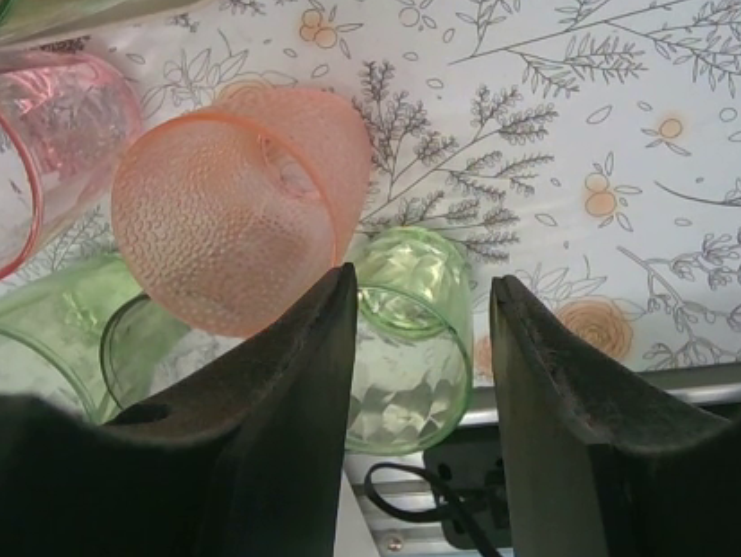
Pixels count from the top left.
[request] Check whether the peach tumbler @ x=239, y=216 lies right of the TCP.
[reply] No
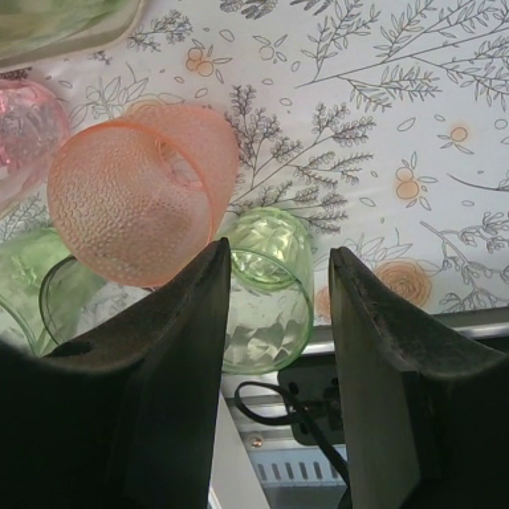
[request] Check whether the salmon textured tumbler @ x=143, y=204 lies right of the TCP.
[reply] No
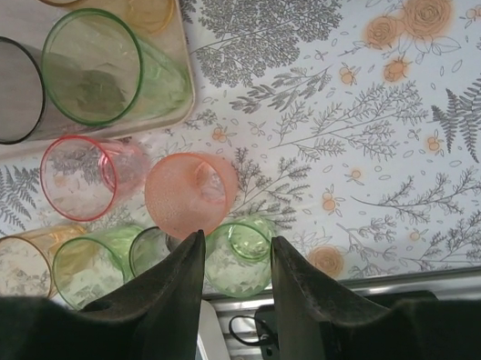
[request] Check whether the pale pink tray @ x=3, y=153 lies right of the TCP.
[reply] No
